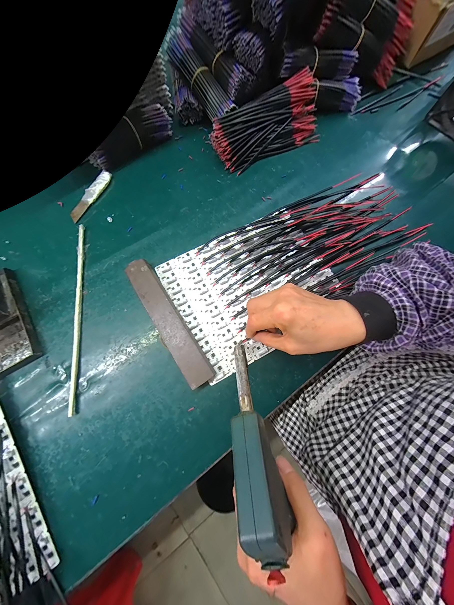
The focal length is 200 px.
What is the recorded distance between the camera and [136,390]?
10.88 inches

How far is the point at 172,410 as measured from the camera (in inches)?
10.66

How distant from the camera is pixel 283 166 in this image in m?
0.370

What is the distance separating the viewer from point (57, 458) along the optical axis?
0.258 meters

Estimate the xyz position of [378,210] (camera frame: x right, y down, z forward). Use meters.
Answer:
(0.263, -0.160, 0.343)

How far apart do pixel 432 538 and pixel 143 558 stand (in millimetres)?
1077

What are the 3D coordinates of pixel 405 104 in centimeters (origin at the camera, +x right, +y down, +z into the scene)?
(36.2, -40.1, 39.6)

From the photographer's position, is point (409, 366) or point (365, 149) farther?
point (365, 149)

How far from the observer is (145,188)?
0.355 meters

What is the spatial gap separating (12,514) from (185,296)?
1.022ft

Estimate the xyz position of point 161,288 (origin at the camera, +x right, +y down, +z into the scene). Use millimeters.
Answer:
(-95, -21, 292)

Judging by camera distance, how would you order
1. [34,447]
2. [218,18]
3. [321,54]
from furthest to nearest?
[321,54] > [218,18] > [34,447]

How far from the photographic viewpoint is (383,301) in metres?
0.217

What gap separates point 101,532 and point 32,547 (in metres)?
0.069

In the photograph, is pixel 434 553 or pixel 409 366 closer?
pixel 434 553

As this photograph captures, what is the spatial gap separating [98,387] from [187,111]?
49.2 cm

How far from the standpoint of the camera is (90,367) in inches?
11.20

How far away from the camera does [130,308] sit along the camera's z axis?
0.304m

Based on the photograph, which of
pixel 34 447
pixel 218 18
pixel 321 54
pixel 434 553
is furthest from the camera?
pixel 321 54

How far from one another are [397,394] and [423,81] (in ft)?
2.069

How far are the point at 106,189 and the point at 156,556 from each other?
120.5cm

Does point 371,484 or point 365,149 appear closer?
point 371,484

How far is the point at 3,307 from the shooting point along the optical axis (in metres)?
0.284
